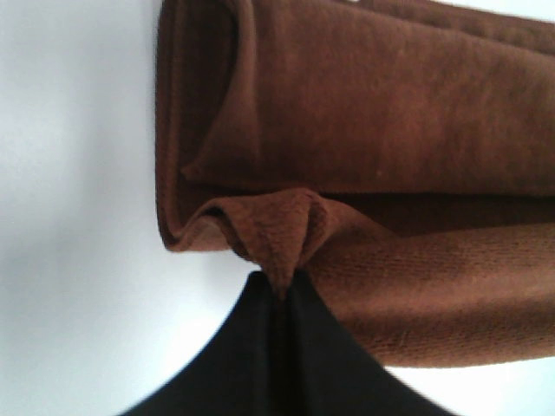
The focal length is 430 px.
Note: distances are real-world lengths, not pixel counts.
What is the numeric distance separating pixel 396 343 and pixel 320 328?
0.269 ft

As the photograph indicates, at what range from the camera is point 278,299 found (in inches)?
4.05

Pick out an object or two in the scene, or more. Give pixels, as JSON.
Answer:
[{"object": "towel", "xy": [282, 250]}]

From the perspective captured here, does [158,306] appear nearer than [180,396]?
No

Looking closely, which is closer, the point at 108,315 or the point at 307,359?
the point at 307,359

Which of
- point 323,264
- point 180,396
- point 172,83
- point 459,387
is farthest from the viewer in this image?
point 459,387

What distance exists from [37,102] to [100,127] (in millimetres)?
22

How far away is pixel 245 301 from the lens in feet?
0.320

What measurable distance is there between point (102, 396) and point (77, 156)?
0.100m

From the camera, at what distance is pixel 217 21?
0.173 meters

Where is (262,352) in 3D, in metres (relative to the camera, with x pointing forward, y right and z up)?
(0.078, -0.002, -0.030)

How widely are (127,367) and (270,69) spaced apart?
0.138 meters

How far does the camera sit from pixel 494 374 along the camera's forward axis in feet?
0.936

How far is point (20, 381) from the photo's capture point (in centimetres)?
16.5

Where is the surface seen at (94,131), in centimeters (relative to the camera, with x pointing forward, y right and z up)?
(16.2, -6.8, 2.2)

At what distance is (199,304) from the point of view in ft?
0.624

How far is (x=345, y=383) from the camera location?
2.65 inches

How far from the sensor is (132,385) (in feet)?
0.602
